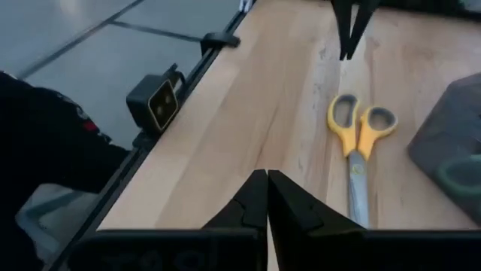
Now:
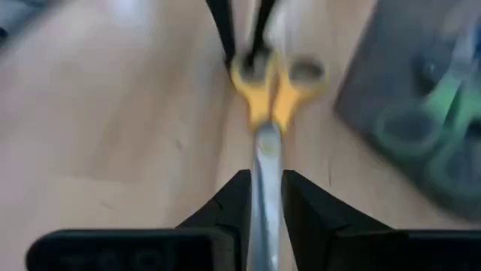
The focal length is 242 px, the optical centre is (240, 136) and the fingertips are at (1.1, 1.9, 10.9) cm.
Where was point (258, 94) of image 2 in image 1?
[347, 132]
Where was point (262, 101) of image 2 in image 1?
[351, 137]
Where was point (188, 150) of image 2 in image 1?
[306, 171]
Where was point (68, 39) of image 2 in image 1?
[220, 82]
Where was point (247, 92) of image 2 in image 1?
[339, 131]
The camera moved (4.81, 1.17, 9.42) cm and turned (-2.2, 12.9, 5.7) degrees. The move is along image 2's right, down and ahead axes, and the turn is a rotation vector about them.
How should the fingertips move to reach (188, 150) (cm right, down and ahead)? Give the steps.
Same point in image 1: (306, 171)
Lens distortion: small
Corrected for the turn = (306, 171) rotated by (2.2, -12.9, -5.7) degrees = (252, 157)
Shift in x = 252 - 188 = 64 px
Pixels from centre = 252 - 240 = 12 px
Depth = (focal length * move right - pixels from centre * move ahead) / shift = (242 * 4.81 - 12 * 9.42) / 64 = (1164.02 - 113.04) / 64 = 1050.98 / 64 = 16.4 cm
Right of the camera = (x - centre x) * depth / focal length = (188 - 240) * 16.4 / 242 = -3.5 cm
Down from the camera = (y - centre y) * depth / focal length = (150 - 136) * 16.4 / 242 = 0.9 cm
Offset = (right, down, depth) - fingertips = (-3.5, 0.9, 16.4) - (1.1, 1.9, 10.9) = (-4.6, -1.0, 5.5) cm
Between the fingers? no
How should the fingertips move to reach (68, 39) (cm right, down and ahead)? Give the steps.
Same point in image 1: (220, 82)
Lens distortion: small
Corrected for the turn = (220, 82) rotated by (2.2, -12.9, -5.7) degrees = (157, 74)
Shift in x = 157 - 68 = 89 px
Pixels from centre = 157 - 240 = -83 px
Depth = (focal length * move right - pixels from centre * move ahead) / shift = (242 * 4.81 - (-83) * 9.42) / 89 = (1164.02 - (-781.86)) / 89 = 1945.88 / 89 = 21.9 cm
Right of the camera ~ -15.8 cm
Down from the camera ~ -8.8 cm
Offset = (right, down, depth) - fingertips = (-15.8, -8.8, 21.9) - (1.1, 1.9, 10.9) = (-16.9, -10.7, 11.0) cm
Between the fingers? no
